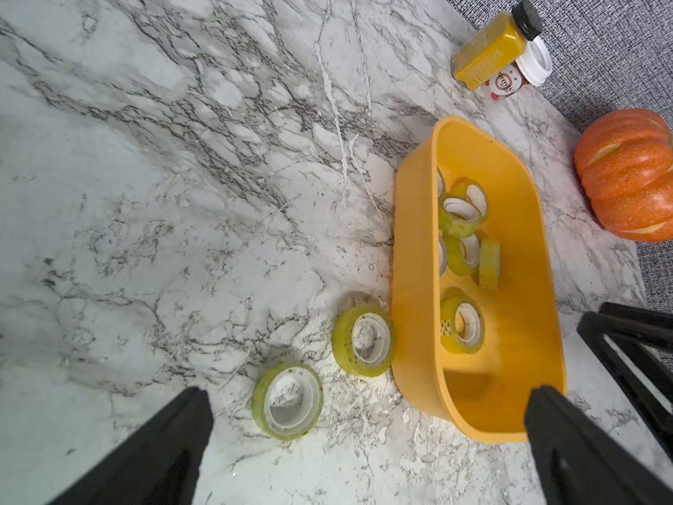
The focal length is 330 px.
Input: I'm about to grab the roll at <287, 392>. How wide is it? Give it in cm.
Output: It measures about 4.2cm.
Input: Checking: how far is the roll at <287, 392> from my camera right now? Give it in cm.
Output: Looks like 21.2cm.
Input: How far does the camera sit from the orange pumpkin? Give it in cm.
Output: About 49.5cm from the camera.
